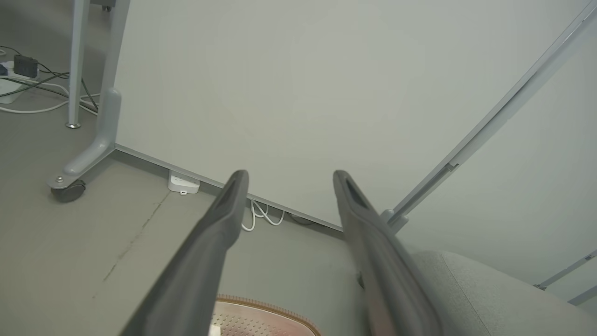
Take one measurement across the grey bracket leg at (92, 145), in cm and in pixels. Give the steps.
Real size ≈ 28.0 cm
Opposite edges: (58, 199), (120, 102)
Apparent size = √((120 − 58)² + (199 − 102)²) = 115 px
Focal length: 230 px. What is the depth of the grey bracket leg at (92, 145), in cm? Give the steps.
Distance = focal length × real size ÷ apparent size = 230 × 28.0 ÷ 115 = 56.0 cm
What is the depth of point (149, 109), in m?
0.614
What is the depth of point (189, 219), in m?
0.680
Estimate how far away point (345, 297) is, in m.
0.738
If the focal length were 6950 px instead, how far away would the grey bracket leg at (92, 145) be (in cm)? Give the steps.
Distance = focal length × real size ÷ apparent size = 6950 × 28.0 ÷ 115 = 1692.2 cm
